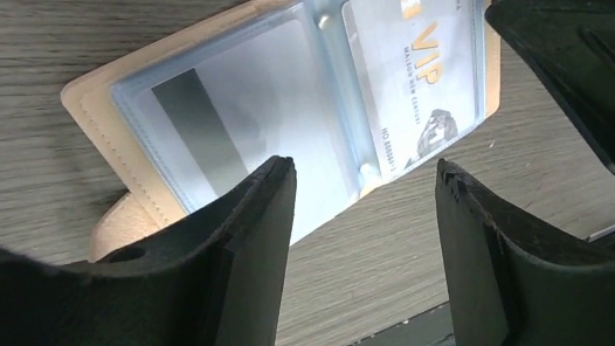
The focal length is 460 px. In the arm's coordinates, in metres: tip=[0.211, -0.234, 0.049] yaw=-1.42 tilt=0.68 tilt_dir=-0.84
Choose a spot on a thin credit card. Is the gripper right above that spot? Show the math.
Thin credit card: pixel (410, 27)
Spot straight below the gripper: (321, 130)
Offset right in the picture ≈ 0.038 m
Offset up in the picture ≈ 0.033 m
Picture right, in the arm's axes = (cos(yaw), sin(yaw)) = (cos(-1.42), sin(-1.42)) = (0.150, -0.989)
Picture up, in the arm's axes = (-sin(yaw), cos(yaw)) = (0.989, 0.150)
Move = offset right * picture right + offset up * picture up = 0.038 * (0.150, -0.989) + 0.033 * (0.989, 0.150) = (0.038, -0.033) m
New position = tip + move = (0.211, -0.234) + (0.038, -0.033) = (0.249, -0.267) m
Length of the move = sqrt(0.038^2 + (-0.033)^2) = 0.050 m
Lined up (within 0.02 m)? 0.050 >= 0.02, so no
